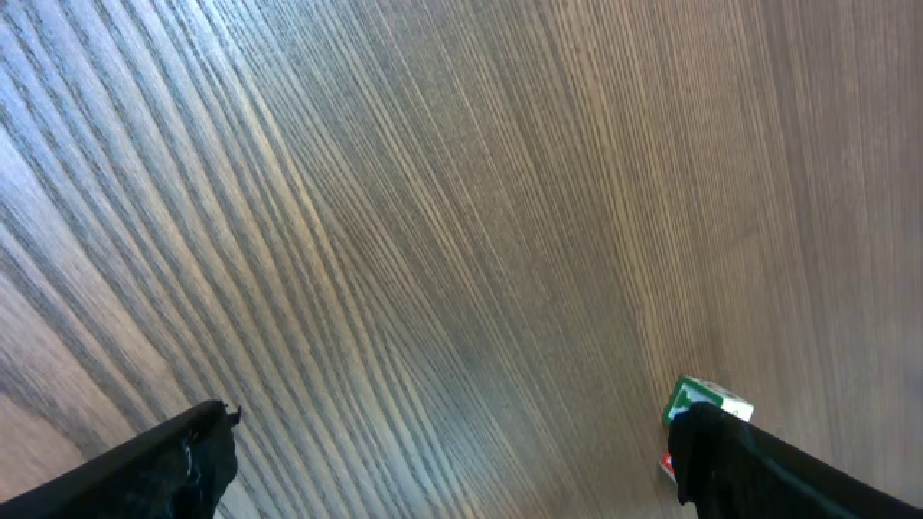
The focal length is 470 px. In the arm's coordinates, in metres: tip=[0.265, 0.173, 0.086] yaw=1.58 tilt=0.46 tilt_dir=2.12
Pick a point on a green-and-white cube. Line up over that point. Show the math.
Green-and-white cube: at (694, 389)
Where the gripper would land: (360, 292)
Gap right in the picture ≈ 0.186 m
Gap up in the picture ≈ -0.077 m
Picture right, in the arm's axes = (cos(yaw), sin(yaw)) = (cos(1.58), sin(1.58)) = (-0.009, 1.000)
Picture up, in the arm's axes = (-sin(yaw), cos(yaw)) = (-1.000, -0.009)
Move = gap right * picture right + gap up * picture up = 0.186 * (-0.009, 1.000) + (-0.077) * (-1.000, -0.009) = (0.075, 0.187) m
New position = tip + move = (0.265, 0.173) + (0.075, 0.187) = (0.340, 0.360) m
Length of the move = sqrt(0.075^2 + 0.187^2) = 0.201 m
Lined up already (within 0.02 m)? 0.201 >= 0.02, so no
